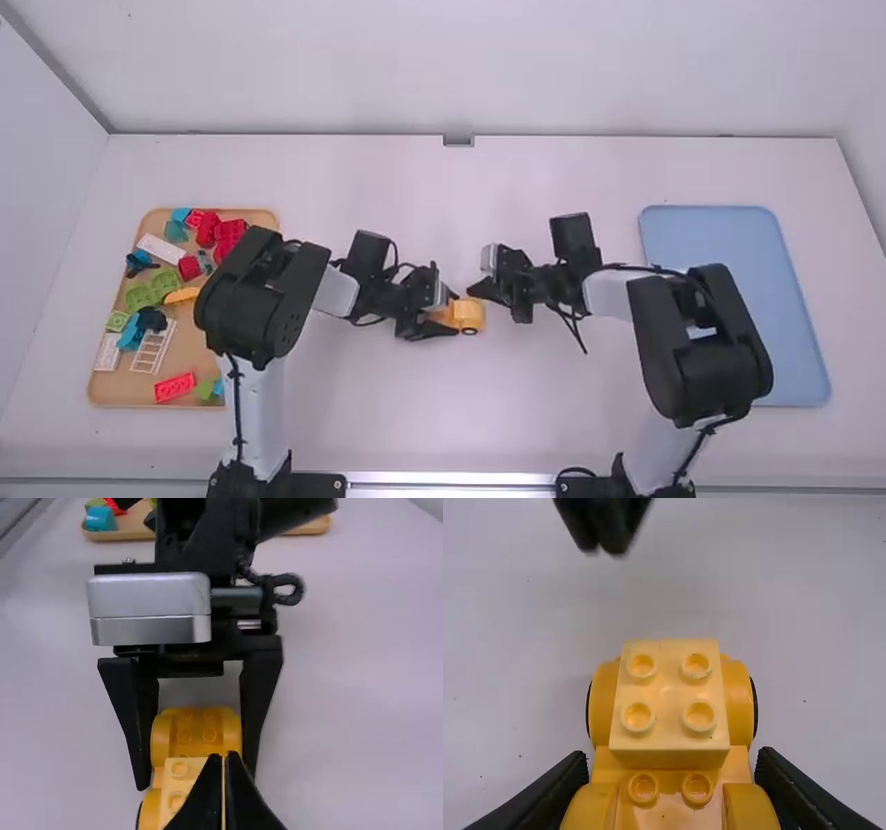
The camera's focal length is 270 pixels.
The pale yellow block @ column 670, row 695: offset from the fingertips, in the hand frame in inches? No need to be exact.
left: 0, up: 1, back: 0
